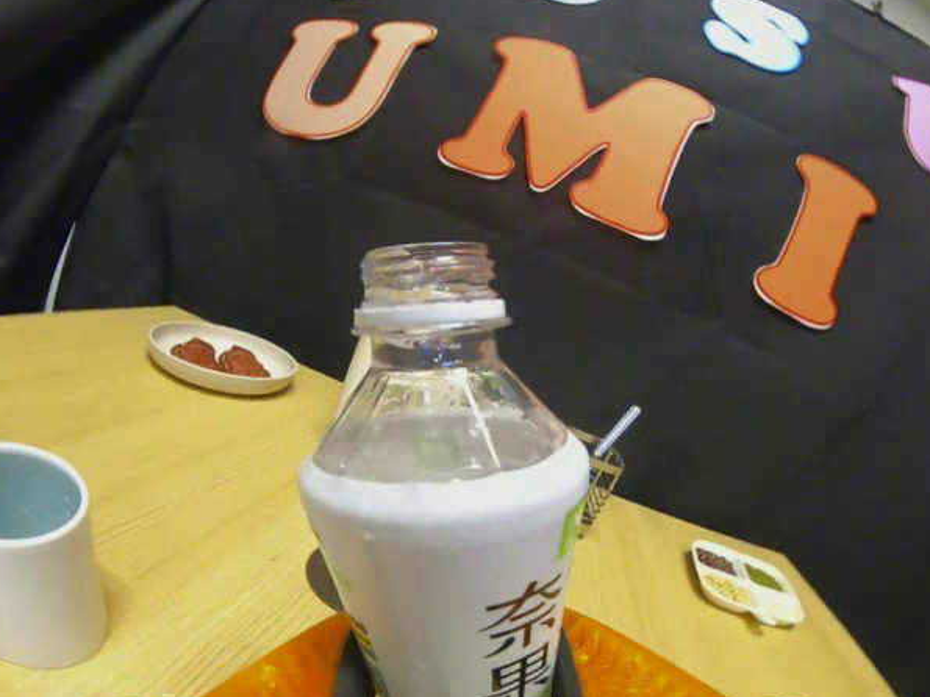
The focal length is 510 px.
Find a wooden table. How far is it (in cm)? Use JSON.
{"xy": [139, 566], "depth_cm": 23.4}
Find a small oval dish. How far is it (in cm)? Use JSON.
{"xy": [222, 358], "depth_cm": 55.6}
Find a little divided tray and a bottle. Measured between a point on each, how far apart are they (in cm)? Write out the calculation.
Little divided tray: pixel (746, 580), depth ~ 47.0 cm
Bottle: pixel (450, 552), depth ~ 8.1 cm
Difference across the image ~ 37.0 cm
Depth difference = 47.0 - 8.1 = 38.9 cm
Total distance = sqrt(difference across the image**2 + depth difference**2) = sqrt(37.0**2 + 38.9**2) = 53.7 cm
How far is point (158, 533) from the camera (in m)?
0.267
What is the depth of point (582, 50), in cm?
61.9
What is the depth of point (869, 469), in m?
0.645
